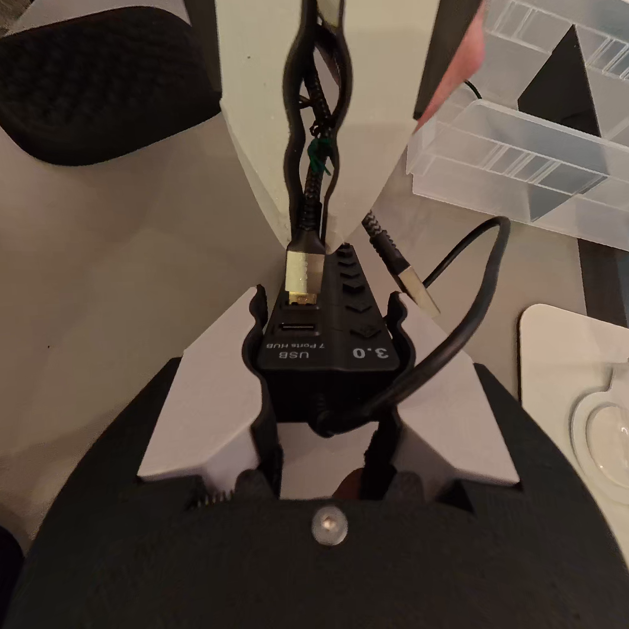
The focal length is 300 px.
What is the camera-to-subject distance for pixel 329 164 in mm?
302

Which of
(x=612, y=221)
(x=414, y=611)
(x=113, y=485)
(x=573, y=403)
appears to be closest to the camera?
(x=414, y=611)

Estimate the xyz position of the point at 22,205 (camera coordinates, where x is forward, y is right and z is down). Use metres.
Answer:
(0.231, -0.213, -0.079)

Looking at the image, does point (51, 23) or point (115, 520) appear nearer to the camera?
point (115, 520)

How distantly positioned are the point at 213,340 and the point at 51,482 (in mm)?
171

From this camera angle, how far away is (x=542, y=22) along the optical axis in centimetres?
30.3

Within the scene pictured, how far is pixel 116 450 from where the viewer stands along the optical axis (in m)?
0.066

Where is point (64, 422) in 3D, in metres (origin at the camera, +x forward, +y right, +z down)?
(0.191, -0.154, 0.067)

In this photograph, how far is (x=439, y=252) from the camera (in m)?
0.278

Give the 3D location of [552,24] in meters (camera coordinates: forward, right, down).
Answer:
(0.302, 0.245, -0.298)

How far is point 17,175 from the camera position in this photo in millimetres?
238

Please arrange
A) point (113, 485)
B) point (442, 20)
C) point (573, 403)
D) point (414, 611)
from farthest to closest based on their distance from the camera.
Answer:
point (573, 403) → point (442, 20) → point (113, 485) → point (414, 611)

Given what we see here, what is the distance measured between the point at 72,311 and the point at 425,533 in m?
0.250

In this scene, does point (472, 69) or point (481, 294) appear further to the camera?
point (472, 69)

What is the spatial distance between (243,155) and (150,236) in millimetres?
165

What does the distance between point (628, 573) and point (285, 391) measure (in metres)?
0.076

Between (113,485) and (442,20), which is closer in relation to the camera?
(113,485)

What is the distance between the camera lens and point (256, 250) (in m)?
0.250

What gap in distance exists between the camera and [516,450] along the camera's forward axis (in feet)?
0.207

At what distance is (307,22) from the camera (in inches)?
3.57

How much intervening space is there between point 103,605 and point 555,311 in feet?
1.141

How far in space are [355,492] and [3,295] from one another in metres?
0.269

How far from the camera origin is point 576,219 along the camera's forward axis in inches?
11.20
